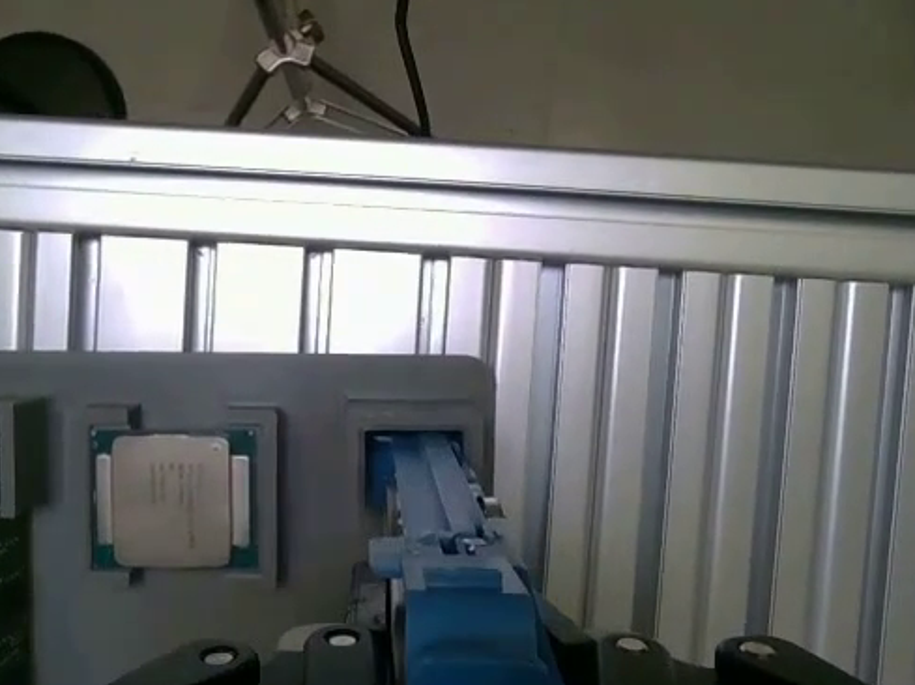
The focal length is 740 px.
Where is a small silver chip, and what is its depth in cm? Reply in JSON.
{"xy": [173, 480], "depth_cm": 23.1}
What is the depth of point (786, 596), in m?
0.256
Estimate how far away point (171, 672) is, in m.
0.103
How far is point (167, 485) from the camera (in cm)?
23.1
